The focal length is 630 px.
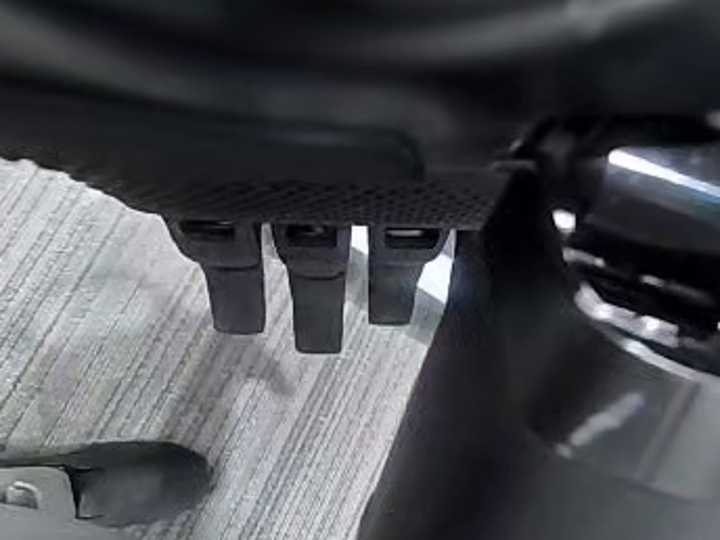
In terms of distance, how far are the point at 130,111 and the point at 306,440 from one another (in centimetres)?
59.6

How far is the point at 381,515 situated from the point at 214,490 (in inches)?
21.44

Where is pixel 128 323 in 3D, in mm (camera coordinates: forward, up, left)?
(585, -49, 209)

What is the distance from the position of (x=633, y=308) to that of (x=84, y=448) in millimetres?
567

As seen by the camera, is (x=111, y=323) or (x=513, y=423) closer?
(x=513, y=423)

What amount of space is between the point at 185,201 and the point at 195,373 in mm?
542

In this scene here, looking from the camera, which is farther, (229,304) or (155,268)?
(155,268)

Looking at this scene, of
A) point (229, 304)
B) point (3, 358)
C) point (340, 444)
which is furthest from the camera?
point (340, 444)

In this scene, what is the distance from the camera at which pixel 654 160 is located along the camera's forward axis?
0.064 meters

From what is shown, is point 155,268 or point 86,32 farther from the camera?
point 155,268

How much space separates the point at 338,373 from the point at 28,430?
0.281 m

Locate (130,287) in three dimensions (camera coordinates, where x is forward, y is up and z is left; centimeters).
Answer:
(59.0, -1.8, 20.7)

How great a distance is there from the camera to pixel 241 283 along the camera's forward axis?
13.7cm

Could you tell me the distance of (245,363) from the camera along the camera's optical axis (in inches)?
24.29

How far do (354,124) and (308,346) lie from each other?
0.448 ft

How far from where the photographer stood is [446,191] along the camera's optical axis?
0.247ft

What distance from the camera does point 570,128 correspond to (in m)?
0.064

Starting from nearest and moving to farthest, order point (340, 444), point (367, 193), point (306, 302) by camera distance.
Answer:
point (367, 193)
point (306, 302)
point (340, 444)

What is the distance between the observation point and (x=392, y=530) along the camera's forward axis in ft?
0.285

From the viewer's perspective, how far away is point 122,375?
22.69 inches

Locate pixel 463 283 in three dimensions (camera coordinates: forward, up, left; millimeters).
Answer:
(79, -2, -13)

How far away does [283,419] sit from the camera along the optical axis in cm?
62.3

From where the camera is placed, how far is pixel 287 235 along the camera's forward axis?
123mm
